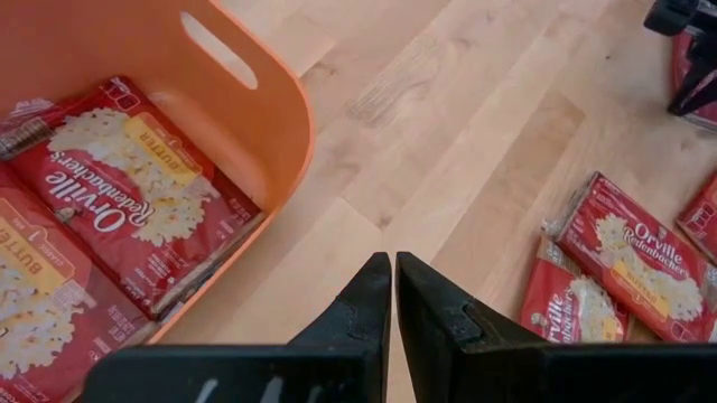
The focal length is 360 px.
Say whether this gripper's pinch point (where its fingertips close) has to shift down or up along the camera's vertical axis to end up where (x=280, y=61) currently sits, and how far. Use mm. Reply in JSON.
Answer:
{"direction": "up", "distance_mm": 91}

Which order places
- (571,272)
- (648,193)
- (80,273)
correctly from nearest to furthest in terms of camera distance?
(80,273)
(571,272)
(648,193)

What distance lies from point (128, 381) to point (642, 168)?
477mm

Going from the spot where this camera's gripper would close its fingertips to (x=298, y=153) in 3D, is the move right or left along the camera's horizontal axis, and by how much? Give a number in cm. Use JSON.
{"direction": "left", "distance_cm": 4.4}

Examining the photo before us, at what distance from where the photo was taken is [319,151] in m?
0.302

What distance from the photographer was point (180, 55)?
23.6 centimetres

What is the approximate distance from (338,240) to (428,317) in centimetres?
21.9

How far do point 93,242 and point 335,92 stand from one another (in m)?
0.213

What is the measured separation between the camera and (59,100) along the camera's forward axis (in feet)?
0.790

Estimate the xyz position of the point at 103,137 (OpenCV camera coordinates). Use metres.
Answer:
(-0.175, -0.046, 0.243)

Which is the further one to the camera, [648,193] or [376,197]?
[648,193]

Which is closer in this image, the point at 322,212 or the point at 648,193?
the point at 322,212

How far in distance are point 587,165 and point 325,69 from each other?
27.8cm

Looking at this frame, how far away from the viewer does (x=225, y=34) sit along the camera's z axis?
191 millimetres

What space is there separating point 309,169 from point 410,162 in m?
0.089

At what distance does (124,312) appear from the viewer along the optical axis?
0.692 feet

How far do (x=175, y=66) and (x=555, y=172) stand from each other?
34.2 centimetres

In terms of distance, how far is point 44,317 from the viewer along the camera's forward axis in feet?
0.660

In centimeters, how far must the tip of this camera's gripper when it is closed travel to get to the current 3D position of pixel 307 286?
17.5

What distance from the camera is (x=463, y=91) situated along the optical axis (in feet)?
1.162

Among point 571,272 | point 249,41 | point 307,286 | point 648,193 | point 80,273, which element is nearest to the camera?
point 249,41

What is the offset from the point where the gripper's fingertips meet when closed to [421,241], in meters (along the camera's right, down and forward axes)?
(0.040, 0.011, 0.193)

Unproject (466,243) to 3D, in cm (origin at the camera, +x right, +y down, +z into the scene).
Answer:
(9.0, 3.3, 31.1)

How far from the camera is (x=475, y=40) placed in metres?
0.375

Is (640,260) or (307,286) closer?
(307,286)

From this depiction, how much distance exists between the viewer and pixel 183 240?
0.785 feet

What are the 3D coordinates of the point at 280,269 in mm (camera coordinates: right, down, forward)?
(-60, 48, 270)
